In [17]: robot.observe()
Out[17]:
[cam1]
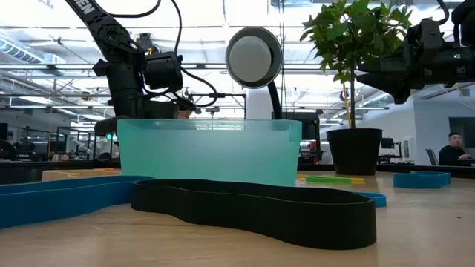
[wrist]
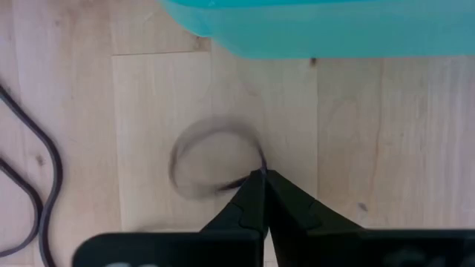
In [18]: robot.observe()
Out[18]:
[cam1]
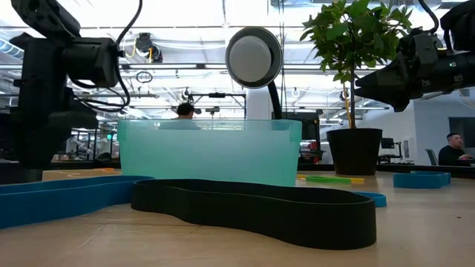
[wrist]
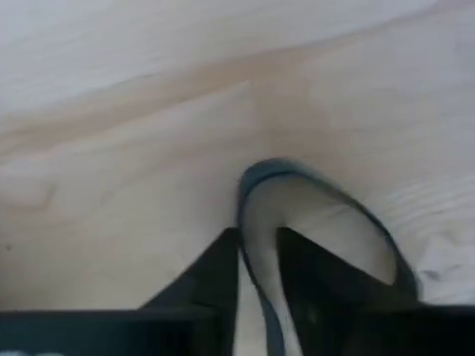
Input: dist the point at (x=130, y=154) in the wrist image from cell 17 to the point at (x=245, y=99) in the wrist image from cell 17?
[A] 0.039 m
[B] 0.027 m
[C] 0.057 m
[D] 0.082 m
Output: [C] 0.057 m
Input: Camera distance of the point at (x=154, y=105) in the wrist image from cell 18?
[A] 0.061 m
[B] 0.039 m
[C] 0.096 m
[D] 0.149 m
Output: [C] 0.096 m
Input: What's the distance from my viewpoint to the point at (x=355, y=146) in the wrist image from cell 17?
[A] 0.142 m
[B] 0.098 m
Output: [B] 0.098 m
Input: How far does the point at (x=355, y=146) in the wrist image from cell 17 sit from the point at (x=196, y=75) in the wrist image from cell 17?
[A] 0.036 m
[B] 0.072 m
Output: [B] 0.072 m
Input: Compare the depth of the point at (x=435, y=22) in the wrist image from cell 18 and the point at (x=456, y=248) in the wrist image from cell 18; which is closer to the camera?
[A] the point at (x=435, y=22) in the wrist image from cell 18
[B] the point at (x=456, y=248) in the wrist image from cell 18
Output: [A] the point at (x=435, y=22) in the wrist image from cell 18
